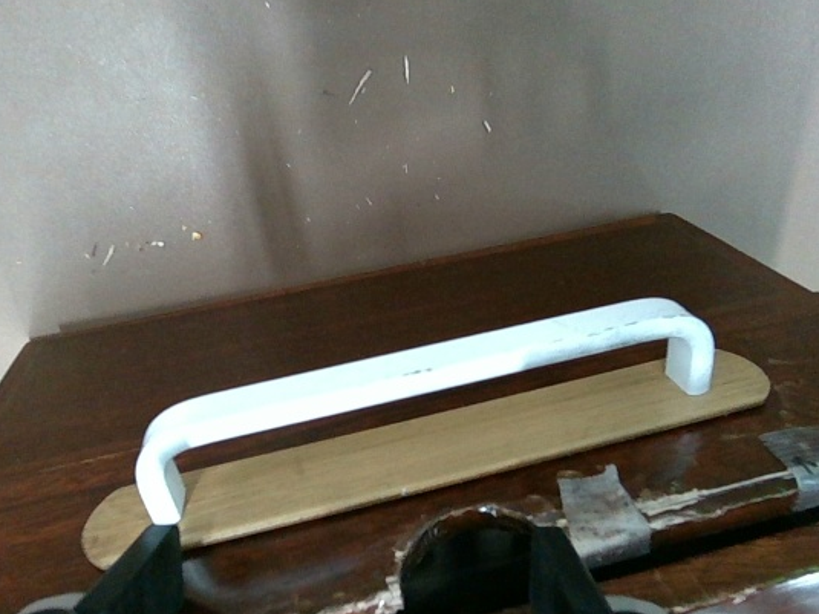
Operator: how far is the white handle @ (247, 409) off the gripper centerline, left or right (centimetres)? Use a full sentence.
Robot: Centering the tool tip on the white handle @ (247, 409) calls for a sideways translation of 2.6 cm to the left.
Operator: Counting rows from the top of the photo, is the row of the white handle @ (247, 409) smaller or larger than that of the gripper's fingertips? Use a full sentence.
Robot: The row number is smaller for the white handle @ (247, 409).
